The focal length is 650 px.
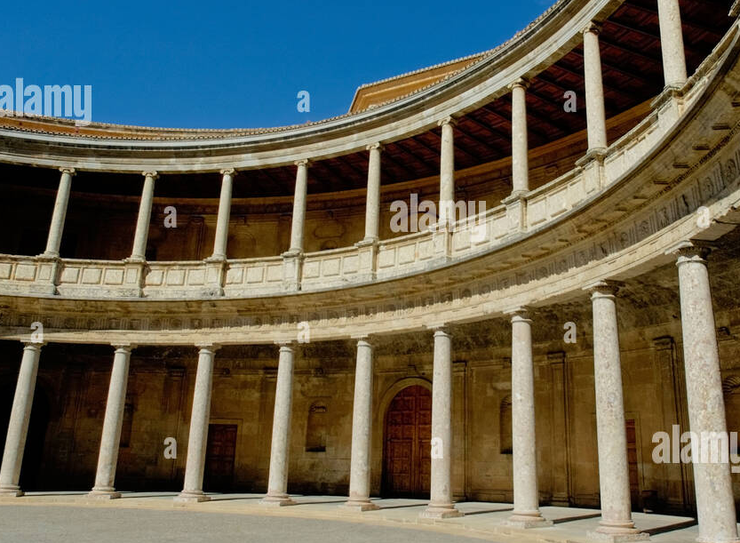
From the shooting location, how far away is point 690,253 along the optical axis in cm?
944

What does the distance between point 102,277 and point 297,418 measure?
7820mm

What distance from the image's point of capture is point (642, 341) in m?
16.5

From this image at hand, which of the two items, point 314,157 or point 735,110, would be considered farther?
point 314,157

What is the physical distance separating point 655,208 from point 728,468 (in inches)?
165

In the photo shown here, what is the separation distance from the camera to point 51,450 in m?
24.0

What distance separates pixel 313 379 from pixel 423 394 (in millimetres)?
4085

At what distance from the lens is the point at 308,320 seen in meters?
19.2

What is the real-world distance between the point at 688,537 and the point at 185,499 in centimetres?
1337

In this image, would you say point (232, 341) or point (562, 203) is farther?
point (232, 341)

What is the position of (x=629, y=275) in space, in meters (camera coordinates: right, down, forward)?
(4.72, 0.08, 11.40)

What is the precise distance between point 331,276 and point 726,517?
12.6m

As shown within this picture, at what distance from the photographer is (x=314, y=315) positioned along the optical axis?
1915 centimetres

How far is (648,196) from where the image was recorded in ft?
34.1

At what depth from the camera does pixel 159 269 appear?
847 inches

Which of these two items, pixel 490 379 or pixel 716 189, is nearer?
pixel 716 189

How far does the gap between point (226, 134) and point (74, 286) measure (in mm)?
8345

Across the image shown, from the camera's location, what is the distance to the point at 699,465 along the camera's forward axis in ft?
28.5

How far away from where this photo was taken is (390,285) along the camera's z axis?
673 inches

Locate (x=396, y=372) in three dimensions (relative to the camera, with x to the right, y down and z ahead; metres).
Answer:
(0.93, 3.39, 21.84)

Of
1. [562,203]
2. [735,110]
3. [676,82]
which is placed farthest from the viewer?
[562,203]

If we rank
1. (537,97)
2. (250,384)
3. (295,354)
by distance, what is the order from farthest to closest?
(250,384) → (295,354) → (537,97)

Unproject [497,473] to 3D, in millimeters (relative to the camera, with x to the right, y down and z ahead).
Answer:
(3885, 6094, 19455)
